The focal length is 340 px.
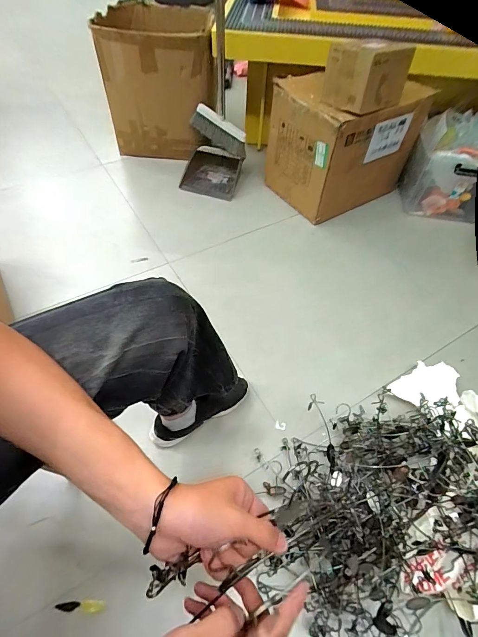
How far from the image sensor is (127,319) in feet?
1.309

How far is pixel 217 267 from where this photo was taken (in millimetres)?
1279

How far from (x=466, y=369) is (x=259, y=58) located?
147.6 cm

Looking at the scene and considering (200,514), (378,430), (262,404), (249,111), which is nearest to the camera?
(200,514)

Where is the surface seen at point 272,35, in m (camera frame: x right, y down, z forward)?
(0.136, -1.164, 1.385)

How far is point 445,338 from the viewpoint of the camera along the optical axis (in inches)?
43.57

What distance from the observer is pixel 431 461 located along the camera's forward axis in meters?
0.664

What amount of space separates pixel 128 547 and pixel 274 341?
25.79 inches

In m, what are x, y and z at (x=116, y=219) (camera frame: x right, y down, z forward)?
(-0.514, -0.413, 1.411)

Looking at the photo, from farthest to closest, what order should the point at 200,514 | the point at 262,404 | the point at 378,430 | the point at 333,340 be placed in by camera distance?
the point at 333,340, the point at 262,404, the point at 378,430, the point at 200,514

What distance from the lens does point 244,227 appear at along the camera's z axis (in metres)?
1.382

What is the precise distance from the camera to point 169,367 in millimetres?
438

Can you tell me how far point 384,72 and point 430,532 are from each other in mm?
1305

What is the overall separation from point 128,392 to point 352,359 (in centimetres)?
76.5

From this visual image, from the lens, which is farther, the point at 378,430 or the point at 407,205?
the point at 407,205

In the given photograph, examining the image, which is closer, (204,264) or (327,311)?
(327,311)

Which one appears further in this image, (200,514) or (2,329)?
(2,329)

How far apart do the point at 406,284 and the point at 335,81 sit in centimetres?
75.9

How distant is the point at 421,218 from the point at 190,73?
1157 mm

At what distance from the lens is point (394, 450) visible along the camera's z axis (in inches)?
28.38

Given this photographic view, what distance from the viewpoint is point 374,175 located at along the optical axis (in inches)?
54.44

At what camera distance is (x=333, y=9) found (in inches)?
66.71

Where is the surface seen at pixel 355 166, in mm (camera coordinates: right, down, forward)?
(451, -587, 1302)
